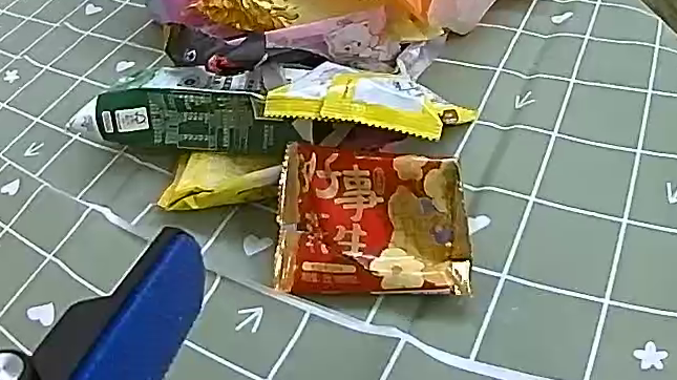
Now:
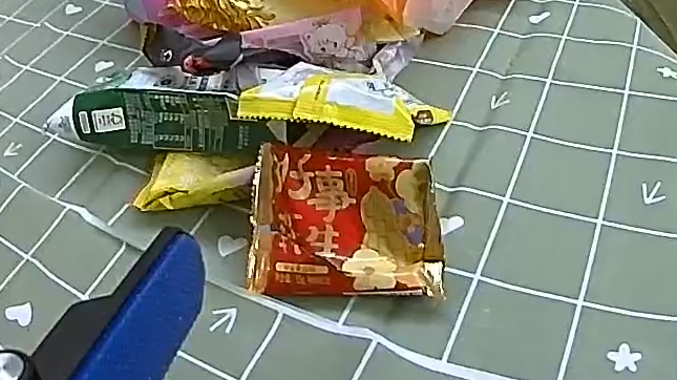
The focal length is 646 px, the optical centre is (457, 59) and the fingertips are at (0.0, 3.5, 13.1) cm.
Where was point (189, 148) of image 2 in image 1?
[213, 148]
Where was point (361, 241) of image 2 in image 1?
[389, 240]
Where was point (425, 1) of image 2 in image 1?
[449, 1]
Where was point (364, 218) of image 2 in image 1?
[392, 217]
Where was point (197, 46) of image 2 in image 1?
[221, 46]
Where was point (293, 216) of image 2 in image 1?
[320, 215]
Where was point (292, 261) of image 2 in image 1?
[319, 261]
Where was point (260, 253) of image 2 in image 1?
[287, 252]
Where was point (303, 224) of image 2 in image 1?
[330, 223]
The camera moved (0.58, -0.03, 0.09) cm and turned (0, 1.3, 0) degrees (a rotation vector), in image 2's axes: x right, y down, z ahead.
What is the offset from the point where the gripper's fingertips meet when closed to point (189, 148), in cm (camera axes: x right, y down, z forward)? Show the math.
Same point in image 1: (213, 148)
Lens distortion: too large to triangulate
Depth ≈ 33.0 cm
Right of the camera ≈ -14.7 cm
Down from the camera ≈ 4.9 cm
Offset = (right, down, depth) − fingertips = (-14.7, 4.9, 33.0) − (0.0, 3.5, 13.1) = (-14.7, 1.4, 19.9) cm
Is that point where the fingertips would close? no
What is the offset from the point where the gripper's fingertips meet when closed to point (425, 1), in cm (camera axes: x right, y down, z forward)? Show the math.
Same point in image 1: (449, 1)
Lens distortion: small
Without the rotation = (449, 1) rotated by (0, -1.3, 0) degrees = (434, 1)
Shift in x = 434 − 425 = 9 px, too small to triangulate
Depth ≈ 38.8 cm
Right of the camera = (x − centre x) × depth ÷ focal length = (425 − 457) × 38.8 ÷ 646 = -1.9 cm
Down from the camera = (y − centre y) × depth ÷ focal length = (1 − 59) × 38.8 ÷ 646 = -3.5 cm
Offset = (right, down, depth) − fingertips = (-1.9, -3.5, 38.8) − (0.0, 3.5, 13.1) = (-1.9, -7.0, 25.7) cm
Is that point where the fingertips would close? no
